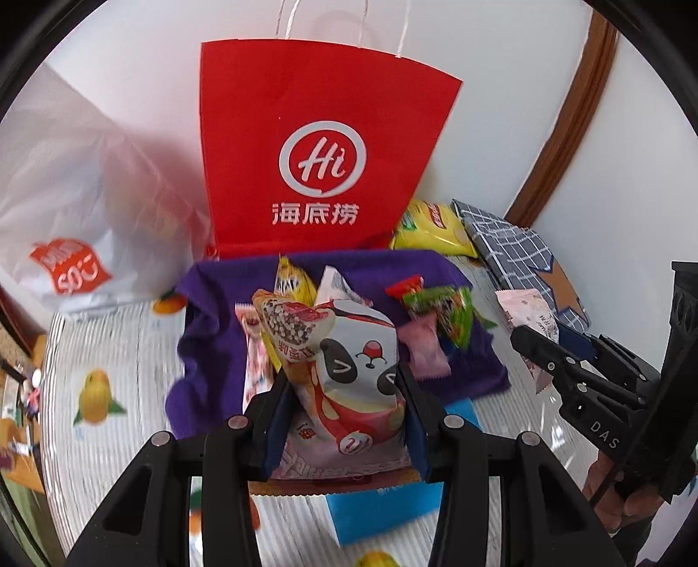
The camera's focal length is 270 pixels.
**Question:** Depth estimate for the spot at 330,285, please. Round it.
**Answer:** 28 centimetres

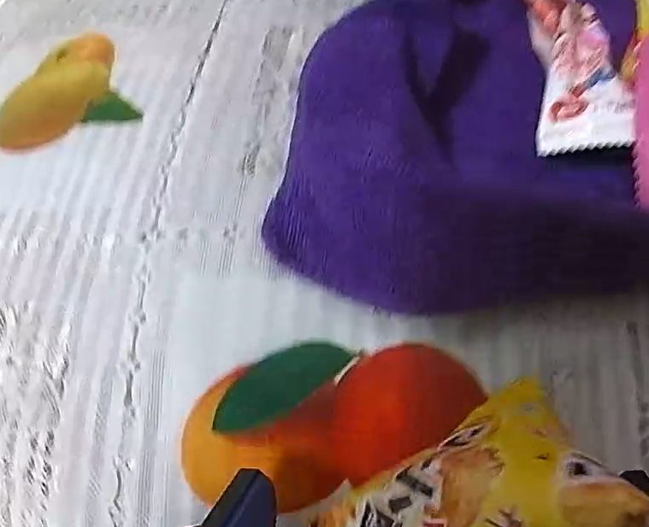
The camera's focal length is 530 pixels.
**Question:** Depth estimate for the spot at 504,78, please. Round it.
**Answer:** 19 centimetres

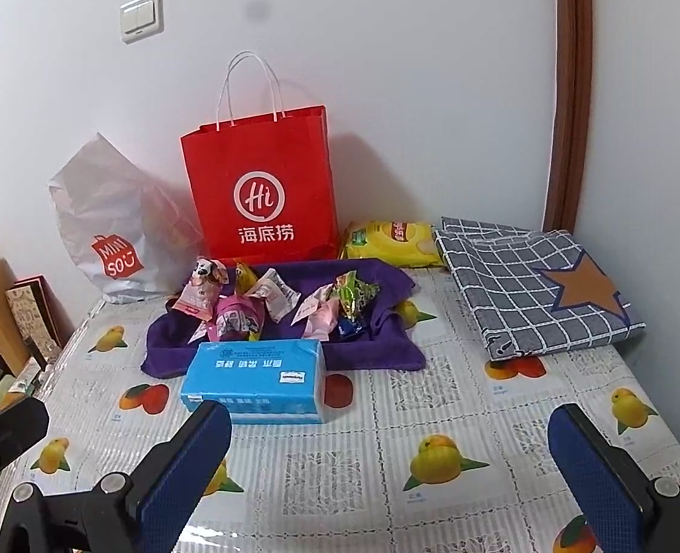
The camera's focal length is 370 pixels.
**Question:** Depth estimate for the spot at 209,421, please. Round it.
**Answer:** 10 centimetres

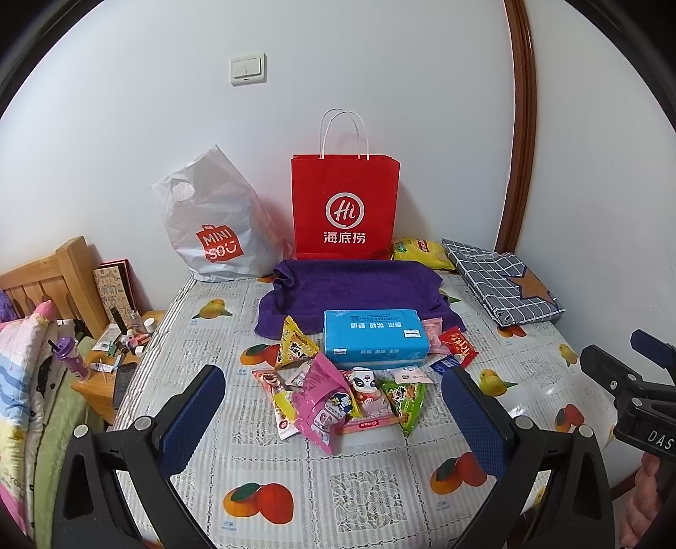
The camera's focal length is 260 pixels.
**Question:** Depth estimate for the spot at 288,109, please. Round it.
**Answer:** 51 centimetres

